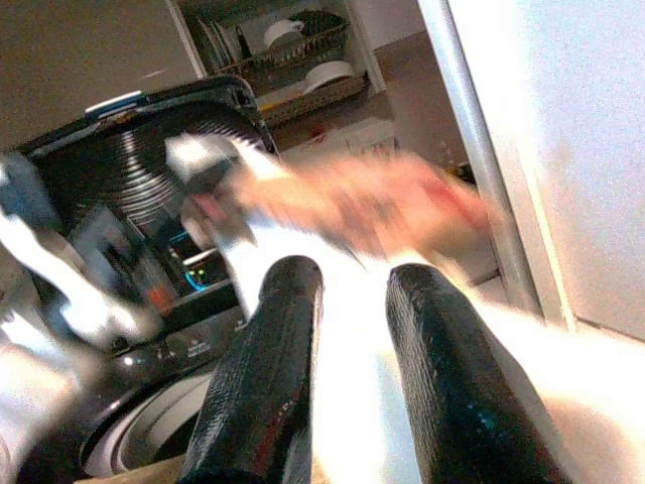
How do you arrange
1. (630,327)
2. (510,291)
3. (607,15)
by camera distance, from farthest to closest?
(510,291)
(630,327)
(607,15)

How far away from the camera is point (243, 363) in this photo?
0.06 meters

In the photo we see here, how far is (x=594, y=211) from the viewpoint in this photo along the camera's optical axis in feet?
0.93

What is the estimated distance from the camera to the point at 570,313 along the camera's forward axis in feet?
1.13

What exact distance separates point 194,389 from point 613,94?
74.6 cm

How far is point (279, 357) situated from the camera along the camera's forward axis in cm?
6.3

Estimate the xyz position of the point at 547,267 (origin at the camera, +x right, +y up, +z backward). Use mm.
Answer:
(191, -26, -342)

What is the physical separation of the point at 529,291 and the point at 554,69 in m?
0.20

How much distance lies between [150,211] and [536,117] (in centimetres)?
63.1

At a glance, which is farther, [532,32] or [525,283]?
[525,283]

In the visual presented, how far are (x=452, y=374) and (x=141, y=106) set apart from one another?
0.79 metres

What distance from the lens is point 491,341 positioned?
0.07 metres

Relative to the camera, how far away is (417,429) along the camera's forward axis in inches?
2.83

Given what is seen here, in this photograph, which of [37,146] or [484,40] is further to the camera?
[37,146]

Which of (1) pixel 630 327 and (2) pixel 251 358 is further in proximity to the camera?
(1) pixel 630 327

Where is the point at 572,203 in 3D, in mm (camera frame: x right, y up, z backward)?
(186, 25, -298)

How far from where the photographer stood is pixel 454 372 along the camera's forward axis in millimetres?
62

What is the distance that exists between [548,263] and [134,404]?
0.73 metres

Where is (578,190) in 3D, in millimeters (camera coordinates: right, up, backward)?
(184, 34, -289)

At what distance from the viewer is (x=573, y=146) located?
279 mm

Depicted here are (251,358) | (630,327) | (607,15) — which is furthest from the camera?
(630,327)

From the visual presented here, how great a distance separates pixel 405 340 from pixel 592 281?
0.30 meters

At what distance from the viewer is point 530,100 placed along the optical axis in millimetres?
299
